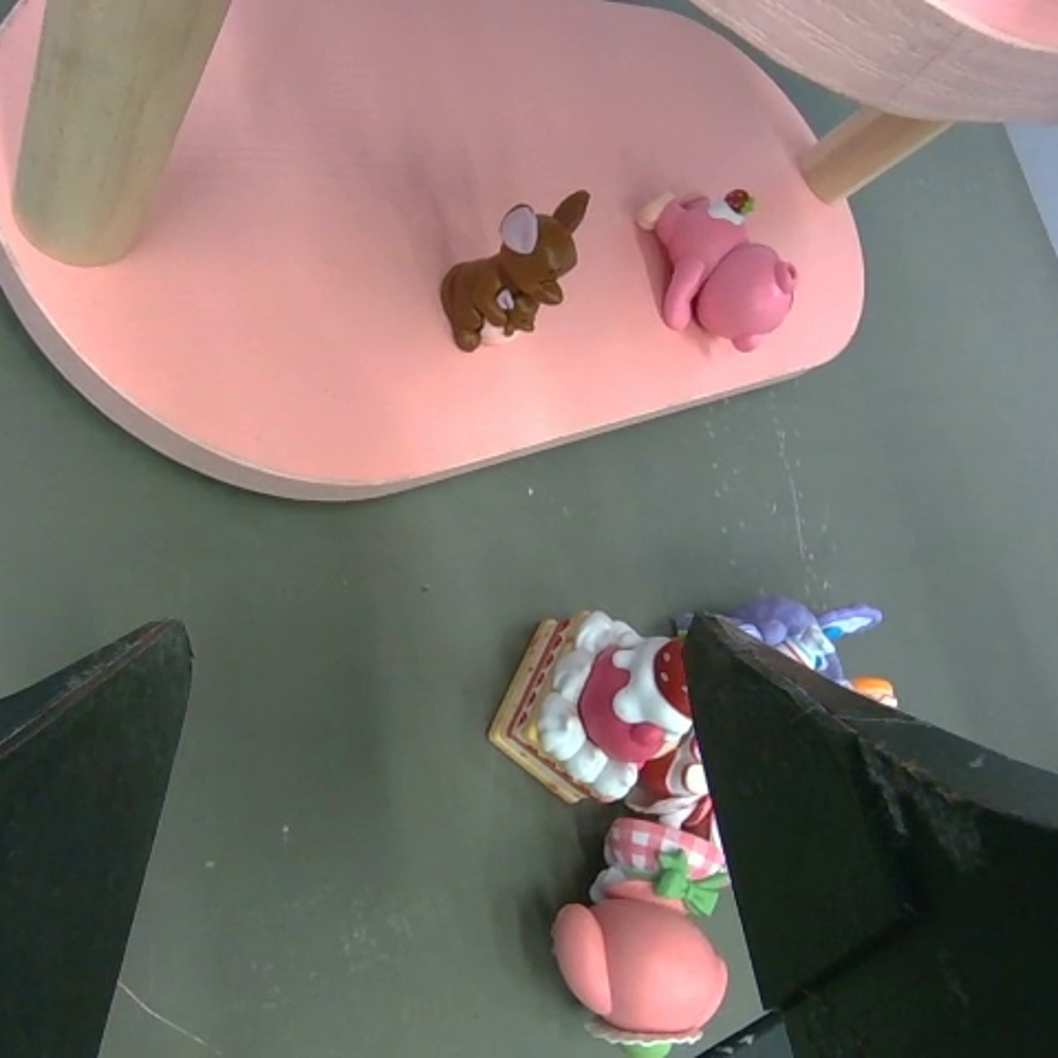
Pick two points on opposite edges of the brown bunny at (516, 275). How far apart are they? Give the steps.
True size ≈ 5.5 cm
Endpoints: (453, 338), (588, 204)
Size in pixels = √((588 − 453)² + (338 − 204)²) = 190 px
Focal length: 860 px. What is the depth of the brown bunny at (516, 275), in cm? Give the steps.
Depth = focal length × true size ÷ size in pixels = 860 × 5.5 ÷ 190 = 24.9 cm
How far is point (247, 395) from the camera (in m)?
0.225
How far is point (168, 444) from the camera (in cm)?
21.9
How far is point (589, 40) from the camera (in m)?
0.351
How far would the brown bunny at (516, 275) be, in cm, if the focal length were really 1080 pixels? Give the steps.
Depth = focal length × true size ÷ size in pixels = 1080 × 5.5 ÷ 190 = 31.3 cm
